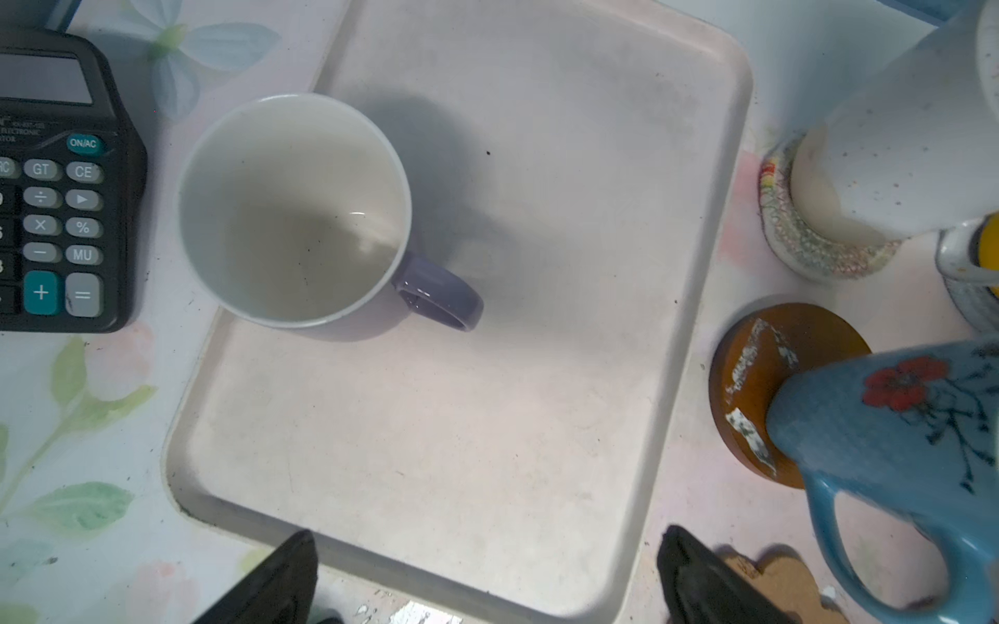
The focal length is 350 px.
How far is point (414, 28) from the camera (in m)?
0.237
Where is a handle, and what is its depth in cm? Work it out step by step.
Pixel: (438, 295)
Endpoints: (396, 272), (480, 317)
Span in the image = √((480 − 396)² + (317 − 272)²) = 95 px
Physical span ≈ 4.2 cm
Distance from the camera = focal length × physical span ÷ span in the image = 350 × 4.2 ÷ 95 = 15.5 cm
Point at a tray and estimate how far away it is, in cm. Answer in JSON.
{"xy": [459, 456], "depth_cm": 21.2}
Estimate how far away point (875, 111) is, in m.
0.181
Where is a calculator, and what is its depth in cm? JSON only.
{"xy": [71, 144], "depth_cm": 19.0}
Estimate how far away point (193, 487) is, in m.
0.201
